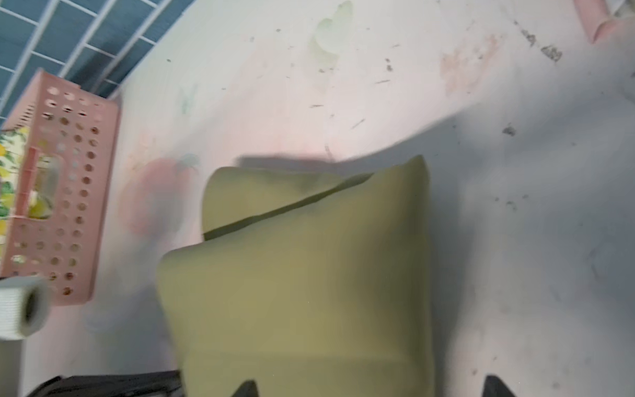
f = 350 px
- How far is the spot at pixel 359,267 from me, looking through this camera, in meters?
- about 0.144 meters
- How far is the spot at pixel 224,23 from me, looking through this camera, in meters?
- about 0.337 meters
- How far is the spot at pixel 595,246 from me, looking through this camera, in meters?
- about 0.109 meters
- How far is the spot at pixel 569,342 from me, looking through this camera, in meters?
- about 0.110 meters
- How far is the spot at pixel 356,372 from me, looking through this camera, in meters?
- about 0.147 meters
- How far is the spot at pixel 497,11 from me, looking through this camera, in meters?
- about 0.148 meters
